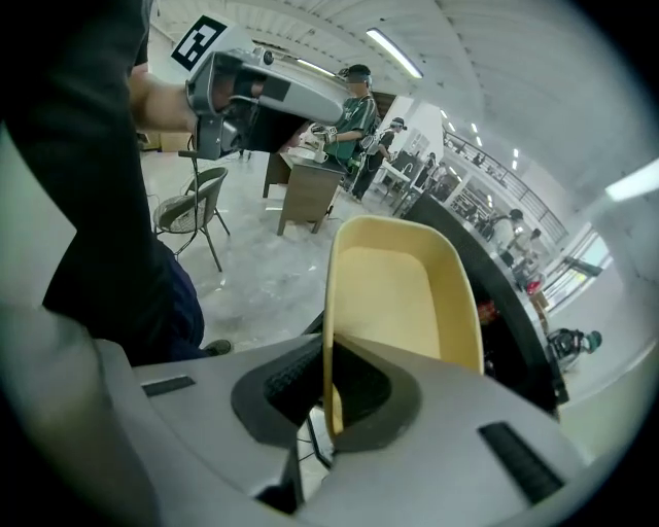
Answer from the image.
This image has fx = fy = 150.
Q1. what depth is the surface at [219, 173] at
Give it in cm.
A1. Around 80.3 cm

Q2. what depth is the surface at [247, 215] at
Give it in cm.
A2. Around 148.7 cm

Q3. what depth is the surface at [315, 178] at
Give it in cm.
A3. Around 115.2 cm

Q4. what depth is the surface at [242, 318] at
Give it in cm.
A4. Around 89.0 cm

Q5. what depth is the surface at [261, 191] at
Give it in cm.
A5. Around 184.4 cm

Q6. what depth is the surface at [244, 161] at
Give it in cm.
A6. Around 229.5 cm

